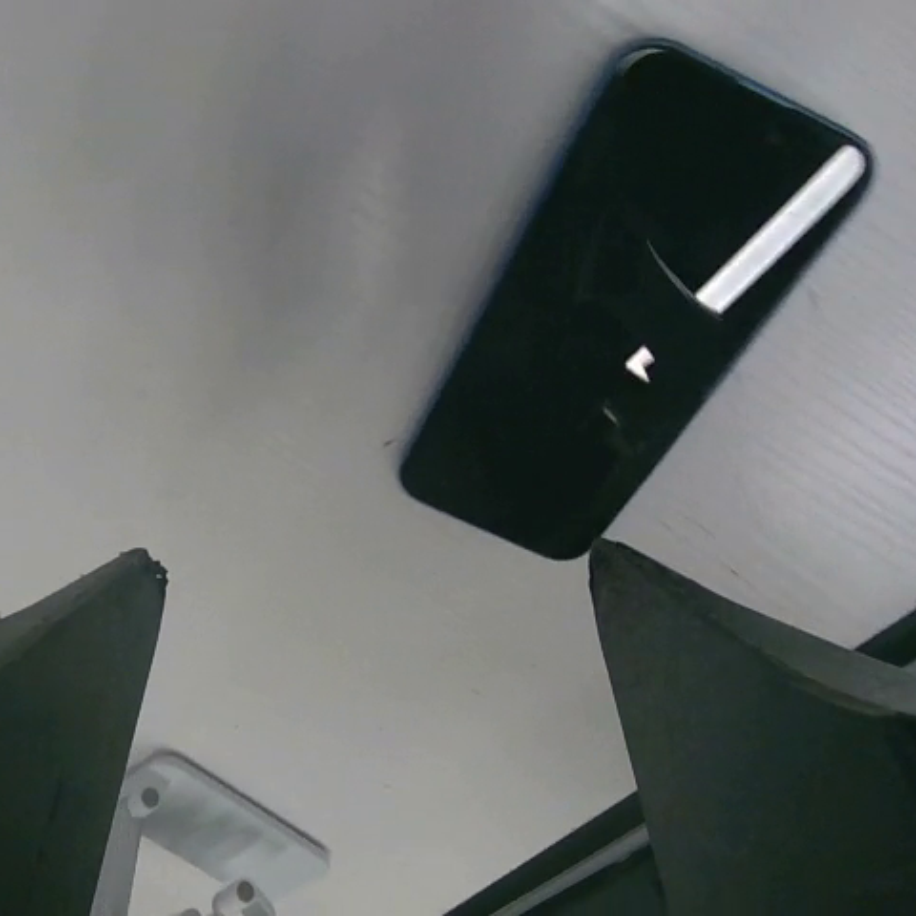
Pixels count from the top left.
width of the phone?
(1) 145 millimetres
(2) 629 millimetres
(3) 302 millimetres
(4) 70 millimetres
Answer:
(4) 70 millimetres
Tell me the distance from the viewpoint to the phone.
(1) 46 millimetres
(2) 92 millimetres
(3) 182 millimetres
Answer:
(3) 182 millimetres
How much does the phone measure along its longest side?
(1) 144 millimetres
(2) 362 millimetres
(3) 229 millimetres
Answer:
(1) 144 millimetres
